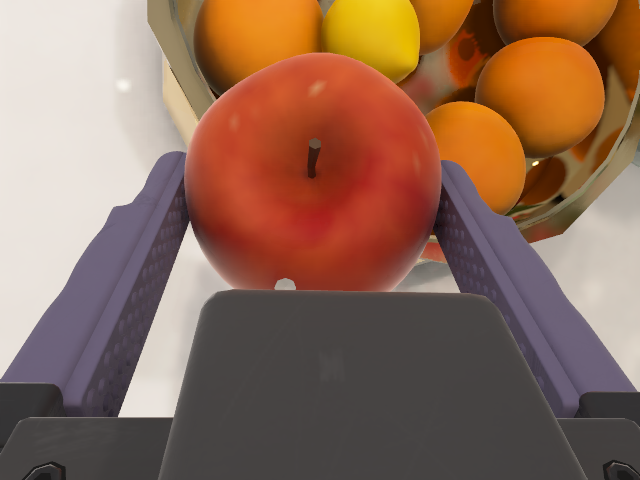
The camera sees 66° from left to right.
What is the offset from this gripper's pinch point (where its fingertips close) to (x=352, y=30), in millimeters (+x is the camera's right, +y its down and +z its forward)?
(20, -91, 95)

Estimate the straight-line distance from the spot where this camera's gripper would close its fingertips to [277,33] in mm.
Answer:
133

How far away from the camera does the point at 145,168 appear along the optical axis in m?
0.34

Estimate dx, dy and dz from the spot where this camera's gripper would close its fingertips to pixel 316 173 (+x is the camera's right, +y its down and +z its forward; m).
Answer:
(0.002, 0.003, -0.033)

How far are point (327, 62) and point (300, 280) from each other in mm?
57

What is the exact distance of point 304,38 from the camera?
0.27m

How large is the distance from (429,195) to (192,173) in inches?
2.50

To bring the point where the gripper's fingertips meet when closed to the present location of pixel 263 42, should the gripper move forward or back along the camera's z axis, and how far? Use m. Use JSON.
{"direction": "forward", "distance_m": 0.096}

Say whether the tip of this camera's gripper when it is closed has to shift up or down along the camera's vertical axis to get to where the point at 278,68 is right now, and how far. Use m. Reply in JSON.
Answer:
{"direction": "up", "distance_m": 0.025}

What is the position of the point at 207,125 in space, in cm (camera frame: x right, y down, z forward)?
(-3.0, -3.0, 13.1)

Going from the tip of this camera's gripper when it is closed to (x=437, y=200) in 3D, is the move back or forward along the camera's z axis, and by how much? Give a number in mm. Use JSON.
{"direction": "back", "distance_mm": 29}

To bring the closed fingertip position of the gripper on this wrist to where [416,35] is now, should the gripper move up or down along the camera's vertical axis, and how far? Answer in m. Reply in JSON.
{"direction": "up", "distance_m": 0.092}

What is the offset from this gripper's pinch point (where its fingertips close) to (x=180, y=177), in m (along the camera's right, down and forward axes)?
(-0.038, 0.002, -0.023)

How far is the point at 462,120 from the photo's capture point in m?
0.28

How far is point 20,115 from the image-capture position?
0.33m

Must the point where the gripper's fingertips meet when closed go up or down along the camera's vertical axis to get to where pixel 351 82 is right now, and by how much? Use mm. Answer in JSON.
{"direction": "up", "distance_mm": 19}

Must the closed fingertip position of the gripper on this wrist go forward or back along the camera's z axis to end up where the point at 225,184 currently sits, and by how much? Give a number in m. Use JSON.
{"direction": "back", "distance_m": 0.044}

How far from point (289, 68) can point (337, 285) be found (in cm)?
5.8

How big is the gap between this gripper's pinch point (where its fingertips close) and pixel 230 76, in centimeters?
13.7

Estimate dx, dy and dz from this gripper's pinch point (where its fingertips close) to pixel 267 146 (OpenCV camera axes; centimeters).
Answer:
(-1.1, -0.4, -3.9)
